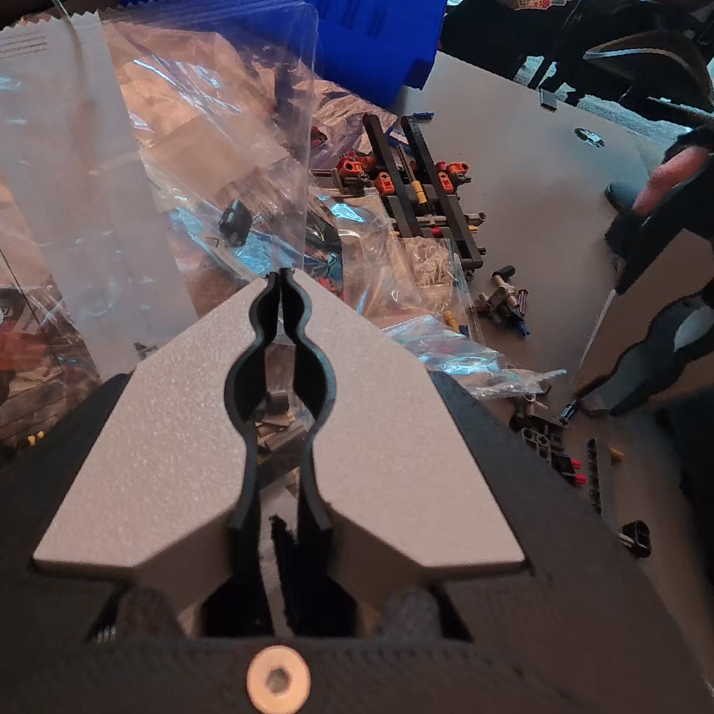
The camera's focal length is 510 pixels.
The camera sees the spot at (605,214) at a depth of 48.4 centimetres.
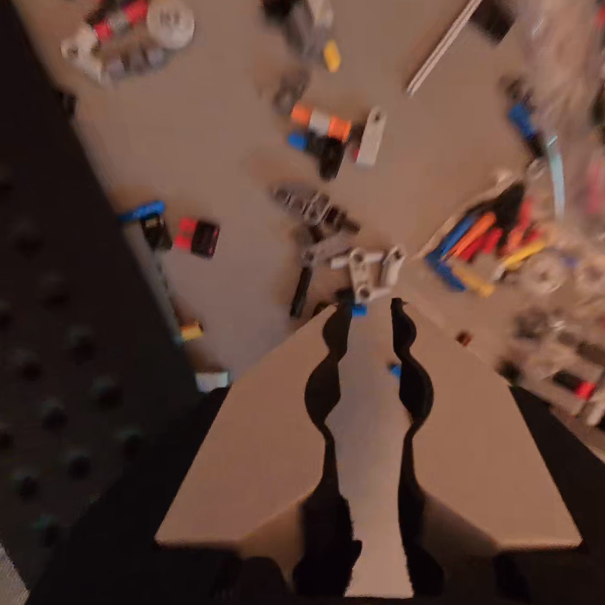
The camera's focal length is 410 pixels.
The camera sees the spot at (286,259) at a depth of 19.6 centimetres.
